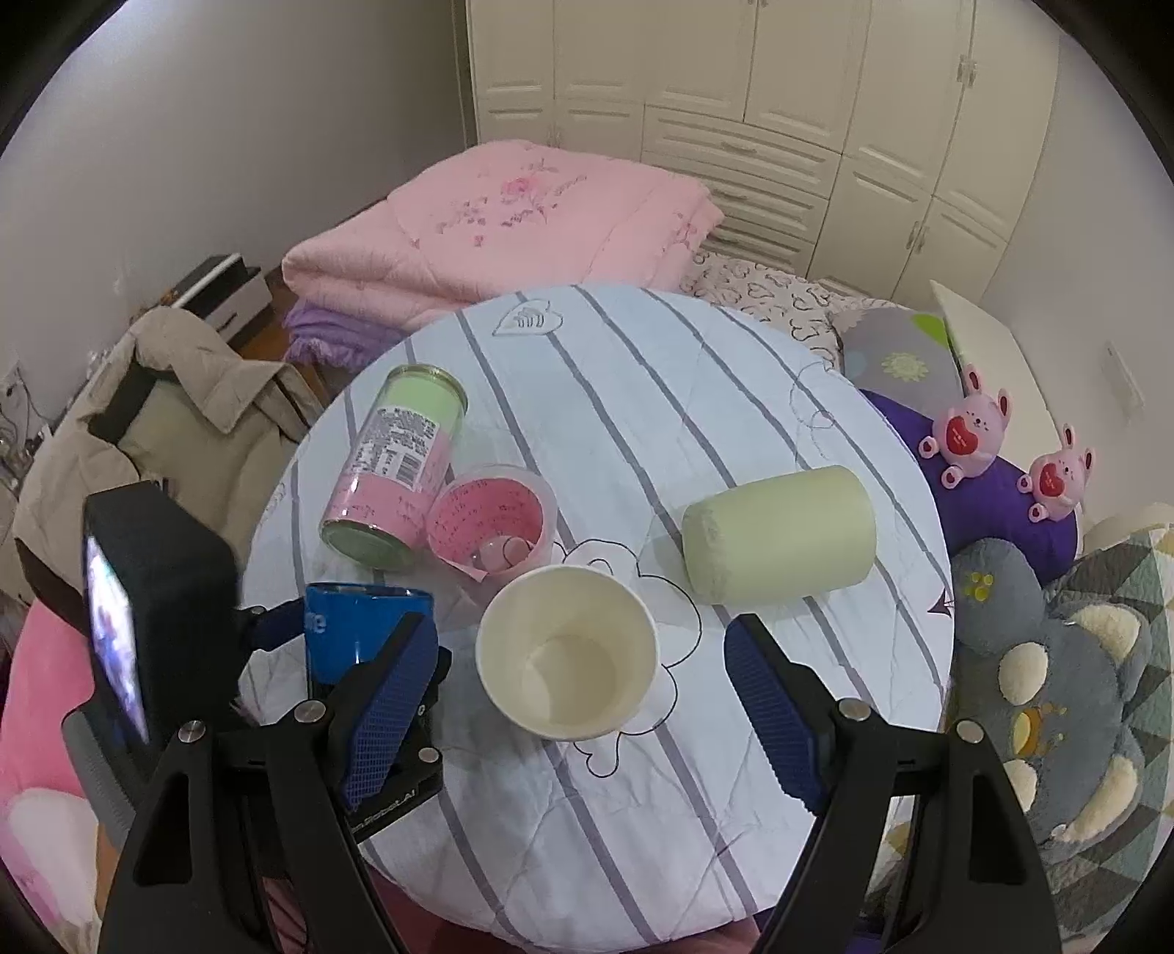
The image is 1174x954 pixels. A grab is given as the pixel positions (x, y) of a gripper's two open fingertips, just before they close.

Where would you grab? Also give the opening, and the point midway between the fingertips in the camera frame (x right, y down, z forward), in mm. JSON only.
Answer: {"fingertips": [[473, 641], [637, 738]], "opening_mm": 87, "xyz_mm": [-12, 84, 189]}

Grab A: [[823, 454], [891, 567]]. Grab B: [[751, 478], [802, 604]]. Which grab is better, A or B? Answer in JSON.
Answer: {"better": "B", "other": "slips"}

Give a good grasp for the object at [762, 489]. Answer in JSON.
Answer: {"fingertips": [[758, 473], [825, 601]]}

